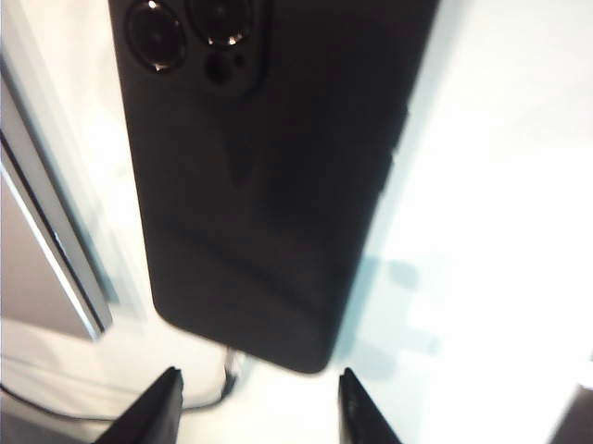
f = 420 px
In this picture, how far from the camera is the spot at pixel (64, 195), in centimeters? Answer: Seen from the camera, the spot at pixel (64, 195) lies at a depth of 17.0 cm.
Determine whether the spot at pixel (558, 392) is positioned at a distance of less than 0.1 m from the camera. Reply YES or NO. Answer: NO
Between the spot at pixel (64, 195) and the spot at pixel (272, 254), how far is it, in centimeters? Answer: The real-world distance between the spot at pixel (272, 254) and the spot at pixel (64, 195) is approximately 9.3 cm.
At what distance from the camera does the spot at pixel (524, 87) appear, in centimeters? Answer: Looking through the camera, the spot at pixel (524, 87) is about 9.4 cm away.
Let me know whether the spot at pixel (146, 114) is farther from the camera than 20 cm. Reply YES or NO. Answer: NO
